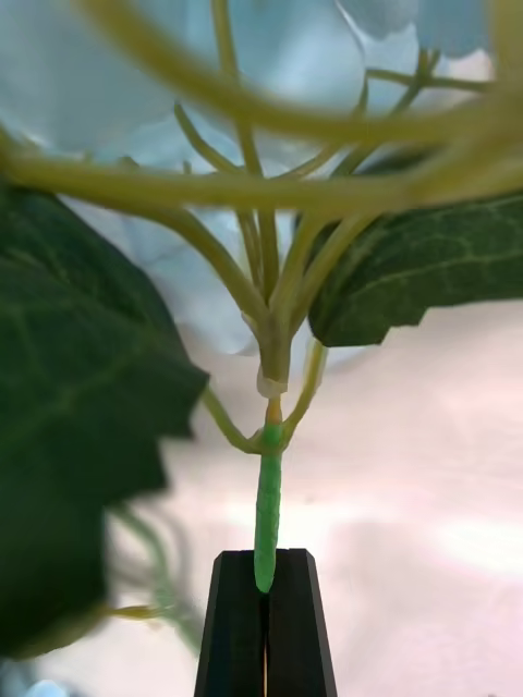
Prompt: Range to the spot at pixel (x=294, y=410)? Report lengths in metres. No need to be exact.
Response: Depth: 0.12 m.

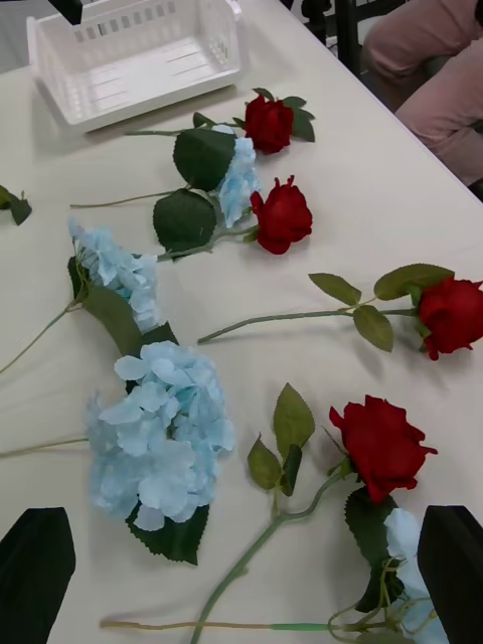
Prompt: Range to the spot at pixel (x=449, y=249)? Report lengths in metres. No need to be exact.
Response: Depth: 0.49 m.

